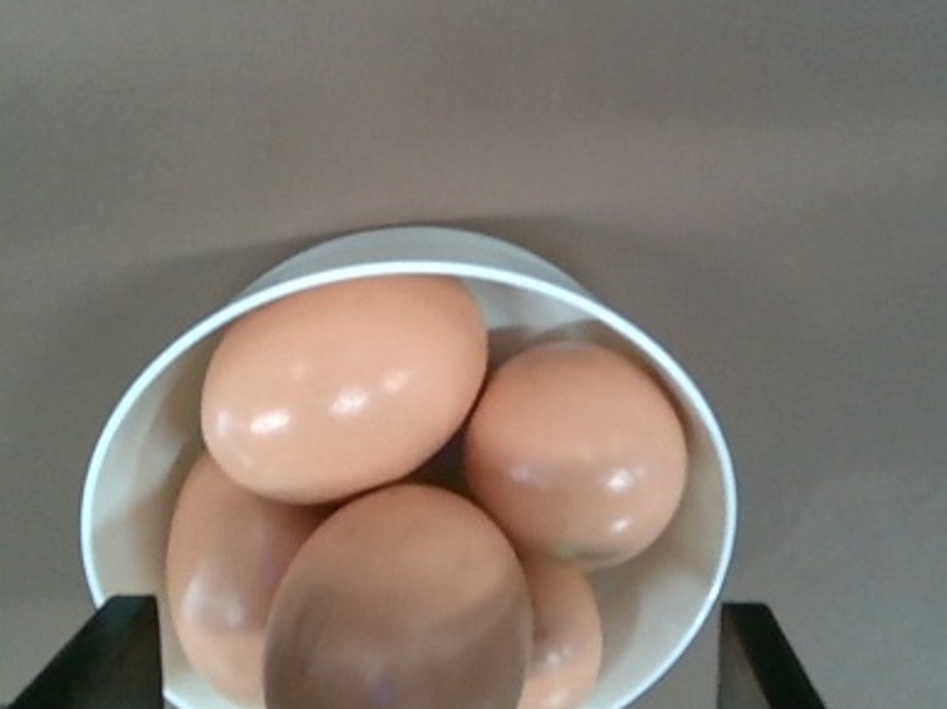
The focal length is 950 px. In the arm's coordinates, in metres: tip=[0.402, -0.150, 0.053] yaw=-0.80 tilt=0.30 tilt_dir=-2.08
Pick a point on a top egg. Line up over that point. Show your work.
Top egg: pixel (396, 646)
Spot straight below the gripper: (448, 621)
Gap right in the image: about -0.008 m
Gap up in the image: about 0.013 m (measured parallel to the ground, though from here the point appears below the landing spot)
Image right, in the arm's axes = (cos(yaw), sin(yaw)) = (cos(-0.80), sin(-0.80)) = (0.697, -0.717)
Image up, in the arm's axes = (-sin(yaw), cos(yaw)) = (0.717, 0.697)
Move = gap right * image right + gap up * image up = -0.008 * (0.697, -0.717) + 0.013 * (0.717, 0.697) = (0.004, 0.015) m
Goal = tip + move = (0.402, -0.150) + (0.004, 0.015) = (0.406, -0.135) m
Length of the move = sqrt(0.004^2 + 0.015^2) = 0.016 m
Already lined up (within 0.02 m)? 0.016 < 0.02, so yes
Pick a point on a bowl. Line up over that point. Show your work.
Bowl: pixel (690, 420)
Spot straight below the gripper: (448, 621)
Gap right in the image: about 0.046 m
Gap up in the image: about 0.027 m
Image right, in the arm's axes = (cos(yaw), sin(yaw)) = (cos(-0.80), sin(-0.80)) = (0.697, -0.717)
Image up, in the arm's axes = (-sin(yaw), cos(yaw)) = (0.717, 0.697)
Move = gap right * image right + gap up * image up = 0.046 * (0.697, -0.717) + 0.027 * (0.717, 0.697) = (0.051, -0.014) m
Goal = tip + move = (0.402, -0.150) + (0.051, -0.014) = (0.453, -0.164) m
Length of the move = sqrt(0.051^2 + (-0.014)^2) = 0.053 m
Already lined up (within 0.02 m)? 0.053 >= 0.02, so no
